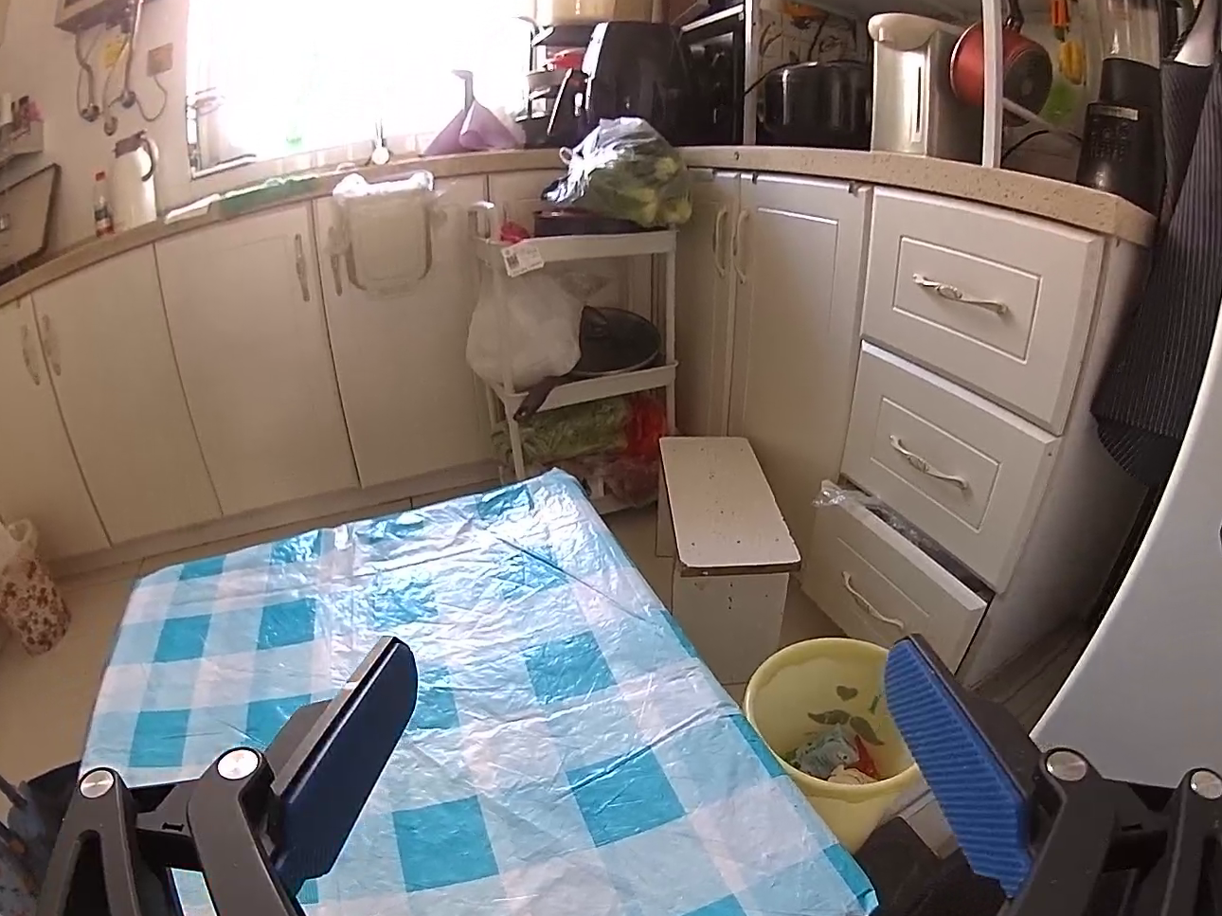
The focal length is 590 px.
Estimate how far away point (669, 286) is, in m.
1.104
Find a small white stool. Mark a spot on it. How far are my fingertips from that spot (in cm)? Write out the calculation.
Where the fingertips would meet: pixel (646, 630), depth ≈ 13.1 cm
Small white stool: pixel (723, 527), depth ≈ 83.8 cm
Ahead = object depth - fingertip depth = 83.8 - 13.1 = 70.7 cm
Right of the fingertips ≈ 10.9 cm
Down from the fingertips ≈ 3.5 cm
Straight-line distance = √(ahead² + right² + down²) = √(70.7² + 10.9² + 3.5²) = 71.6 cm
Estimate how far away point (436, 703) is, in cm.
36.2
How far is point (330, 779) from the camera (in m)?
0.071
